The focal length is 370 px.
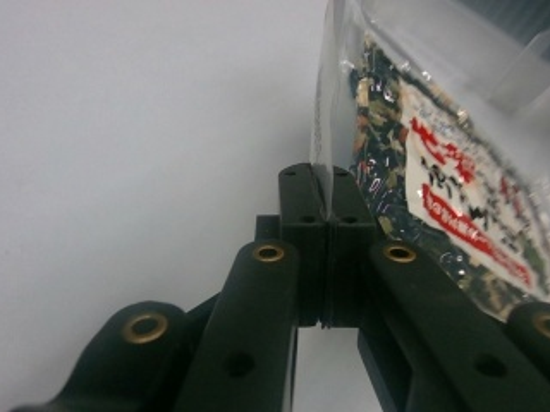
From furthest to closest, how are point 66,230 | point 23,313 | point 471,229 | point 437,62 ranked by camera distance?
point 437,62, point 471,229, point 66,230, point 23,313

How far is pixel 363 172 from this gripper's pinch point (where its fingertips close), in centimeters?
6.2

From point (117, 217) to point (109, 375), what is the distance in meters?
0.121

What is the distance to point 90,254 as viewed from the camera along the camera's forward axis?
0.485 ft

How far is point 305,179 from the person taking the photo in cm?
11.2

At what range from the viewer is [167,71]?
9.15 inches

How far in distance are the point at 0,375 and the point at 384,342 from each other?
117 millimetres

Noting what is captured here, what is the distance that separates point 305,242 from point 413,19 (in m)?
0.370

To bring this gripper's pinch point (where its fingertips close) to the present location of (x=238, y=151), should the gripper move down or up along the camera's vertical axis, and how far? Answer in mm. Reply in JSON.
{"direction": "up", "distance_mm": 25}

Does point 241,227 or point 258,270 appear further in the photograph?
point 241,227

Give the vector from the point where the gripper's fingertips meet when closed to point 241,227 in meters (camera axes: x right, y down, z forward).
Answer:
(-0.024, 0.015, 0.070)

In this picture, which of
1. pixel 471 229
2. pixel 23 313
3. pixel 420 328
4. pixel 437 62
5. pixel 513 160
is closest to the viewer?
pixel 420 328

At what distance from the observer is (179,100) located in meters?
0.220

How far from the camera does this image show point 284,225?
8.5 cm

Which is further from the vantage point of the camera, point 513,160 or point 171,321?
point 513,160

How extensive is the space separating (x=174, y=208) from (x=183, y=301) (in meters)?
0.045

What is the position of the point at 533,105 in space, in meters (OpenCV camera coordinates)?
(0.277, -0.108, 0.386)

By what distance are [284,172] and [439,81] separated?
29.4cm

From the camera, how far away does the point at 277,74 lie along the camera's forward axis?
0.269 metres

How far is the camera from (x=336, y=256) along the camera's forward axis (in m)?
0.085

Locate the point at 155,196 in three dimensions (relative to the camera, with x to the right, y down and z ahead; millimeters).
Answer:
(-55, -4, 174)

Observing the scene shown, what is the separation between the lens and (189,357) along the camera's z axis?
0.201 feet

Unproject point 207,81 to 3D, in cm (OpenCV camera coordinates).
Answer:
(-4.3, -7.9, 23.8)

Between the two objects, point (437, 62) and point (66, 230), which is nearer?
point (66, 230)

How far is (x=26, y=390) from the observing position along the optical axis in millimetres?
116

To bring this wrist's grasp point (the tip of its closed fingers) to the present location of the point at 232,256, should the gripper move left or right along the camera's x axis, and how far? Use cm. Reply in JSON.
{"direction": "left", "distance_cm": 2.7}

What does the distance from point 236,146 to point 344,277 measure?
0.139 meters
